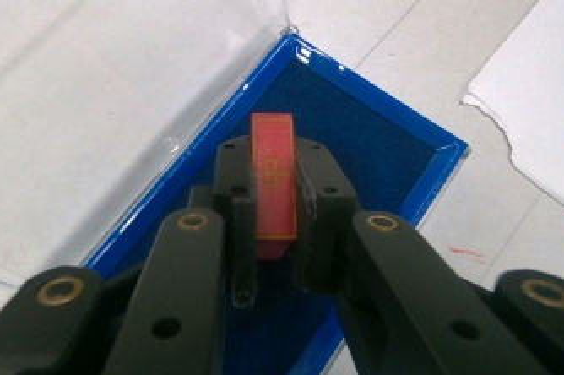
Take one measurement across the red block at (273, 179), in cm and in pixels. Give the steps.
Actual size ~ 4.3 cm
Endpoints: (272, 113), (275, 258)
Size in pixels = sqrt((275 - 272)**2 + (258 - 113)**2) = 145 px
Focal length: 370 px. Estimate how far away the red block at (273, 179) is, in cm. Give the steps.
Depth = focal length * actual size / size in pixels = 370 * 4.3 / 145 = 11.0 cm
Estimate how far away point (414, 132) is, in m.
0.137
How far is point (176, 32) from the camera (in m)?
0.166
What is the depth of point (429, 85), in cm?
16.0
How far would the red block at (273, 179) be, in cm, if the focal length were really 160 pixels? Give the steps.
Depth = focal length * actual size / size in pixels = 160 * 4.3 / 145 = 4.7 cm
